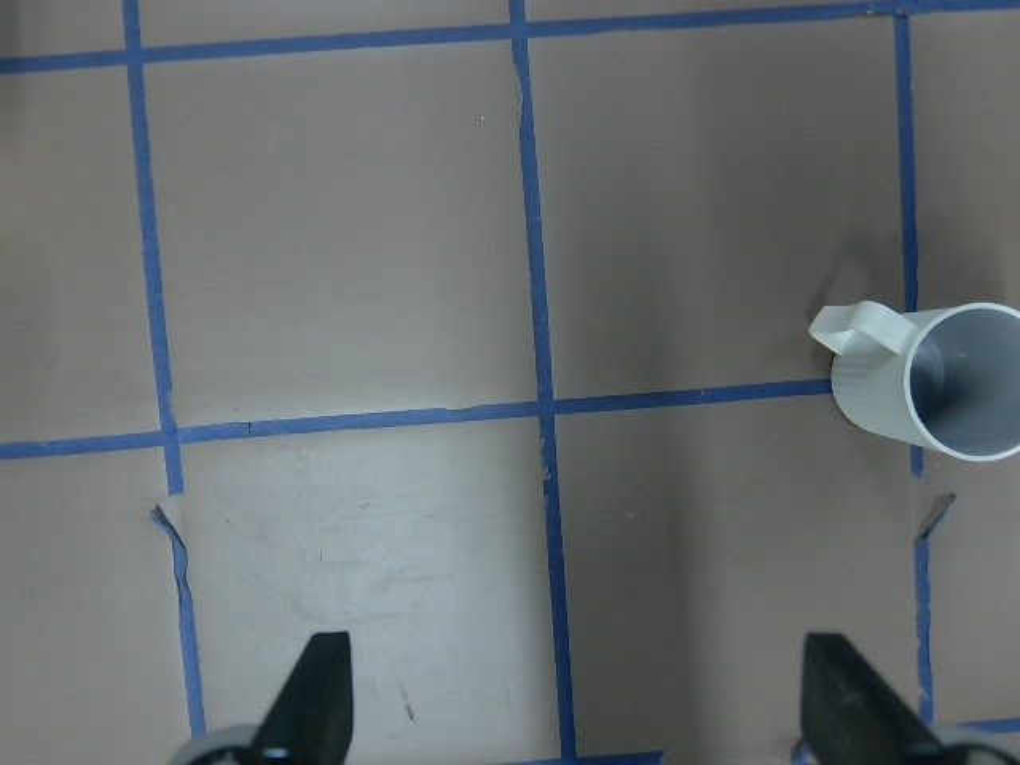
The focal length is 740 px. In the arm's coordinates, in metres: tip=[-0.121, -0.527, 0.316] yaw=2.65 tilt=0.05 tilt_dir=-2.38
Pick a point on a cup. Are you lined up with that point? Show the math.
Cup: at (926, 378)
Spot straight below the gripper: (526, 447)
Error right in the image ≈ 0.261 m
Error up in the image ≈ 0.042 m
Image right, in the arm's axes = (cos(yaw), sin(yaw)) = (cos(2.65), sin(2.65)) = (-0.882, 0.472)
Image up, in the arm's axes = (-sin(yaw), cos(yaw)) = (-0.472, -0.882)
Move = error right × image right + error up × image up = 0.261 × (-0.882, 0.472) + 0.042 × (-0.472, -0.882) = (-0.250, 0.086) m
Goal = tip + move = (-0.121, -0.527) + (-0.250, 0.086) = (-0.371, -0.441) m
Length of the move = √((-0.250)² + 0.086²) = 0.264 m
Lined up (within 0.02 m)? 0.264 ≥ 0.02, so no
